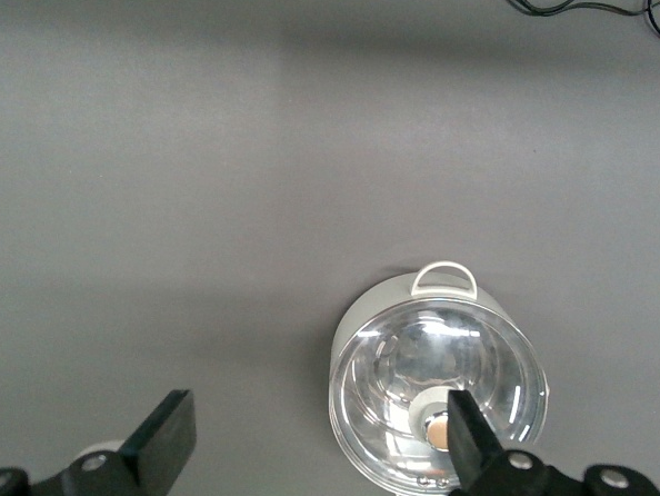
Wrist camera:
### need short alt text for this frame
Wrist-camera view looking down at a lidded off-white pot on a bare grey surface.

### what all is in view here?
A whitish pot with a clear lid, some black cable, and the gripper's black fingers, all over a plain grey surface.

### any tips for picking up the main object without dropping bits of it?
Keep it level and hold the pot itself rather than the lid, since the clear lid could slide off.

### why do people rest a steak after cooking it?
Resting lets the juices settle so less runs out when you slice it.

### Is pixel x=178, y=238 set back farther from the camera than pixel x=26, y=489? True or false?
true

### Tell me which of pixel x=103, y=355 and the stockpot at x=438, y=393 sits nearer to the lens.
the stockpot at x=438, y=393

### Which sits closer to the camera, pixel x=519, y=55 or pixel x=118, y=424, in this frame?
pixel x=519, y=55

